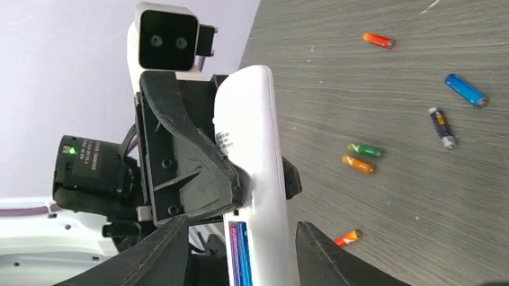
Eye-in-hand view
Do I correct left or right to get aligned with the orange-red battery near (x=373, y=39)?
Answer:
Confirmed: right.
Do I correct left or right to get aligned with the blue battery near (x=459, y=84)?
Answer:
Confirmed: right.
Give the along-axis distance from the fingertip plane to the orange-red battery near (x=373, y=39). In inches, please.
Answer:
About 11.4 inches, forward only.
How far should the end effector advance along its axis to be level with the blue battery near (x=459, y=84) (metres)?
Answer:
About 0.171 metres along the axis.
